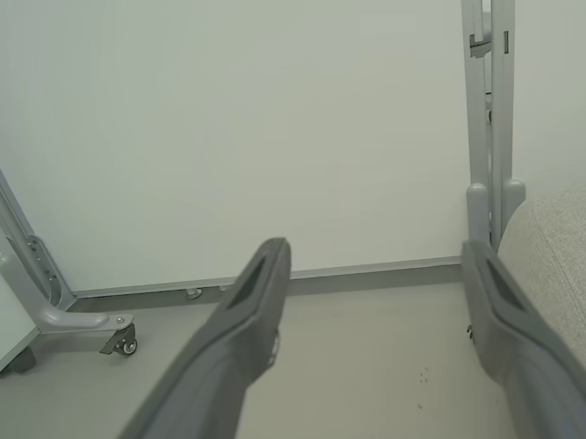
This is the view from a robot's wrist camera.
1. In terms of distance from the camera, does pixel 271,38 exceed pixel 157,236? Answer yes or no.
no
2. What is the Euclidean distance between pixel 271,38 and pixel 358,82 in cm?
16.3 centimetres
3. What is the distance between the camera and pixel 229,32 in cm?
75.1 centimetres
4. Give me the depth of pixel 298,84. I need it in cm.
76.6 centimetres
